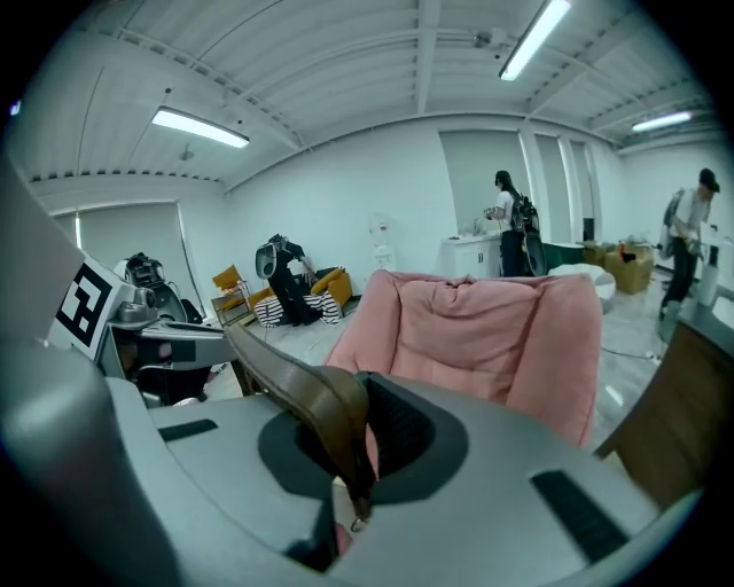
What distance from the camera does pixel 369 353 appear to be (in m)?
0.51

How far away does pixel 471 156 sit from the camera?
6.565 feet

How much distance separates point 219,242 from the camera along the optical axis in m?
2.59

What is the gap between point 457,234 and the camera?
7.612ft

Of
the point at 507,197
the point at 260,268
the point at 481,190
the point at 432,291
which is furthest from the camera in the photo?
the point at 481,190

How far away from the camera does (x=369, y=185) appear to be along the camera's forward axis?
2.33 metres

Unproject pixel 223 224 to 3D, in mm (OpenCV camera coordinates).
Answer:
(-2823, -1262, 2651)

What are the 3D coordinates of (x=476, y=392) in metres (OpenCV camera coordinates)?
(0.258, 0.248, 0.337)

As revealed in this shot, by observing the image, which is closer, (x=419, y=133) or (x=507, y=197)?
(x=507, y=197)

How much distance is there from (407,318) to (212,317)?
11.244 ft

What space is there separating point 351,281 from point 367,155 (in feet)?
6.52

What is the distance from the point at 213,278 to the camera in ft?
8.02

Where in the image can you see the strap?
[304, 384]

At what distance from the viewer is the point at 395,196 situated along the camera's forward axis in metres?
2.32

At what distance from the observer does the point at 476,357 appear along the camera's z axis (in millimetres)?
357

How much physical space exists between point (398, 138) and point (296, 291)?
2.67m

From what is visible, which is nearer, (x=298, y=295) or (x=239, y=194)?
(x=298, y=295)

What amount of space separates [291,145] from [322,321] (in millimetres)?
2682
